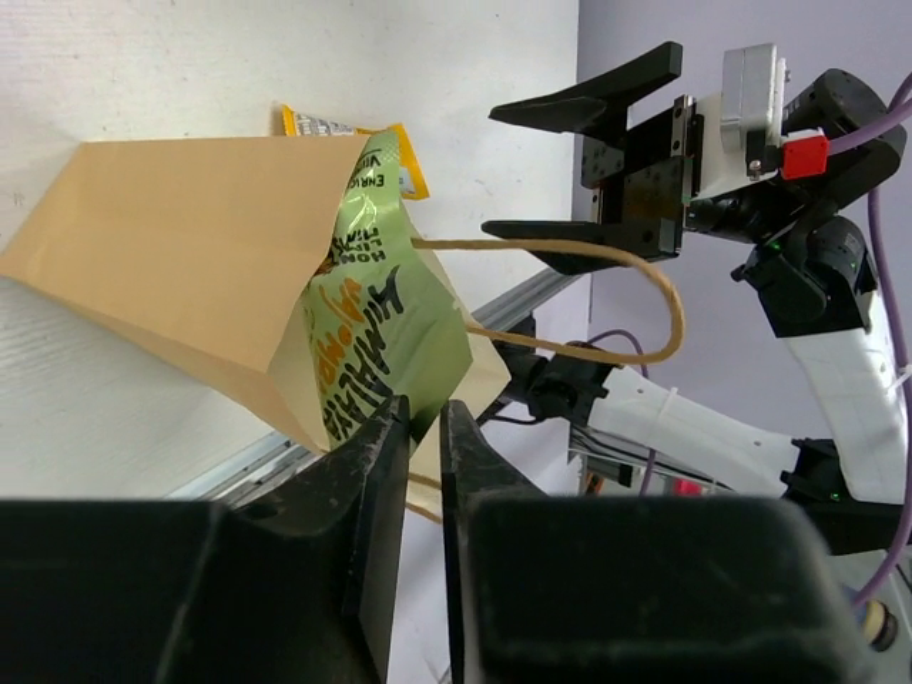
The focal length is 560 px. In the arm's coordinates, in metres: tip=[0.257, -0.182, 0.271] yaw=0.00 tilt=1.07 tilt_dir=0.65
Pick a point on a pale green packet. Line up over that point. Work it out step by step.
Pale green packet: pixel (378, 335)
Spot straight below the gripper: (414, 407)
Error right in the picture ≈ 0.009 m (measured in the arm's xy plane; from this camera angle, the point appears left of the landing spot)
Error up in the picture ≈ 0.014 m
Picture right, in the arm's axes = (cos(yaw), sin(yaw)) = (cos(0.00), sin(0.00)) = (1.000, 0.000)
Picture up, in the arm's axes = (-sin(yaw), cos(yaw)) = (0.000, 1.000)
Move = error right × picture right + error up × picture up = 0.009 × (1.000, 0.000) + 0.014 × (0.000, 1.000) = (0.009, 0.014) m
Target = tip + move = (0.257, -0.182) + (0.009, 0.014) = (0.266, -0.168) m
Distance to move = √(0.009² + 0.014²) = 0.017 m
Lined up already (within 0.02 m)? 0.017 < 0.02, so yes
